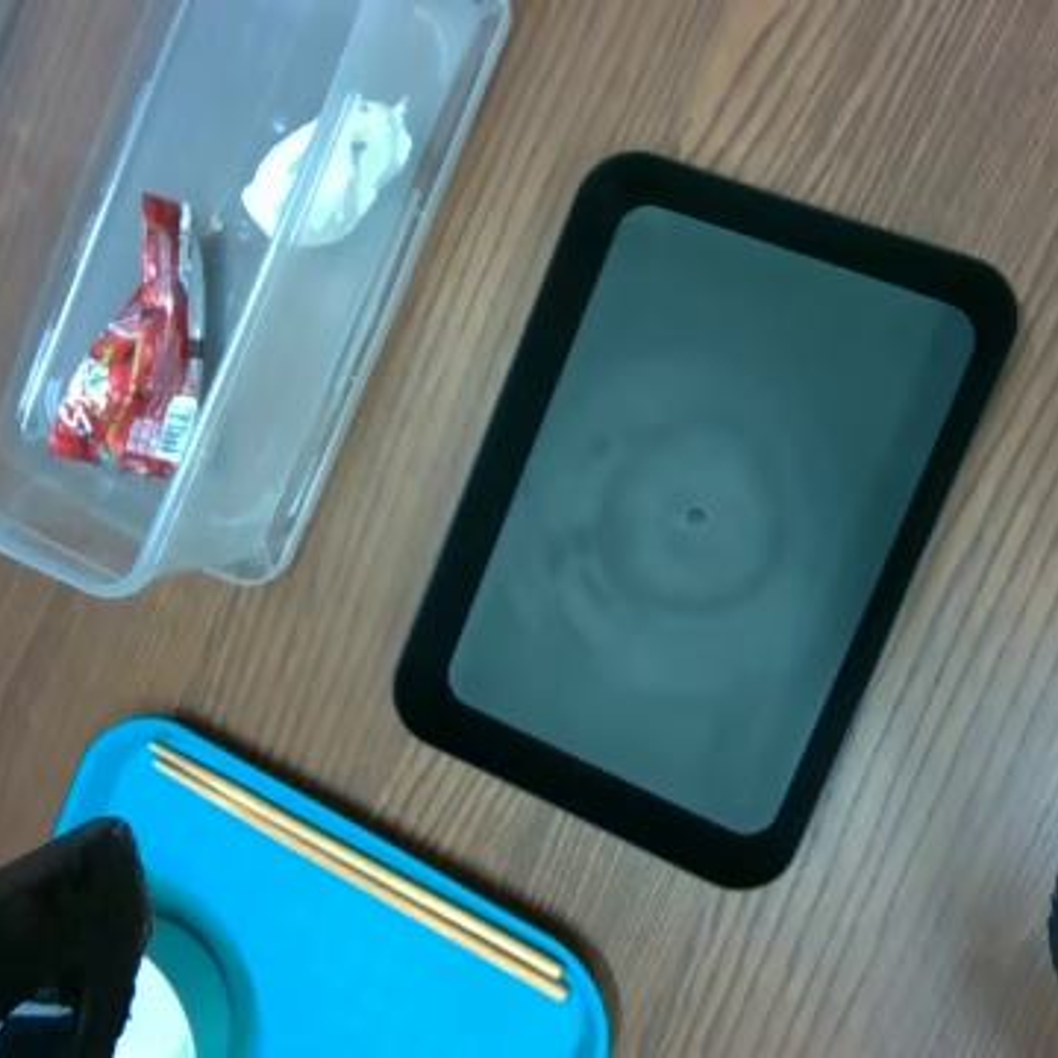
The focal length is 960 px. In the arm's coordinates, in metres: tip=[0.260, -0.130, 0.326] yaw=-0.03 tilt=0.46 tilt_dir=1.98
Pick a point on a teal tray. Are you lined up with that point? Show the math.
Teal tray: pixel (351, 983)
Spot straight below the gripper: (756, 594)
Offset right in the picture ≈ -0.196 m
Offset up in the picture ≈ -0.198 m
Picture right, in the arm's axes = (cos(yaw), sin(yaw)) = (cos(-0.03), sin(-0.03)) = (1.000, -0.030)
Picture up, in the arm's axes = (-sin(yaw), cos(yaw)) = (0.030, 1.000)
Move = offset right × picture right + offset up × picture up = -0.196 × (1.000, -0.030) + (-0.198) × (0.030, 1.000) = (-0.202, -0.192) m
Target = tip + move = (0.260, -0.130) + (-0.202, -0.192) = (0.058, -0.322) m
Distance to move = √((-0.202)² + (-0.192)²) = 0.279 m
Lined up (within 0.02 m)? 0.279 ≥ 0.02, so no
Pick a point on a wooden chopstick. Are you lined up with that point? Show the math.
Wooden chopstick: pixel (389, 886)
Spot straight below the gripper: (756, 594)
Offset right in the picture ≈ -0.174 m
Offset up in the picture ≈ -0.144 m
Picture right, in the arm's axes = (cos(yaw), sin(yaw)) = (cos(-0.03), sin(-0.03)) = (1.000, -0.030)
Picture up, in the arm's axes = (-sin(yaw), cos(yaw)) = (0.030, 1.000)
Move = offset right × picture right + offset up × picture up = -0.174 × (1.000, -0.030) + (-0.144) × (0.030, 1.000) = (-0.178, -0.139) m
Target = tip + move = (0.260, -0.130) + (-0.178, -0.139) = (0.082, -0.269) m
Distance to move = √((-0.178)² + (-0.139)²) = 0.226 m
Lined up (within 0.02 m)? 0.226 ≥ 0.02, so no
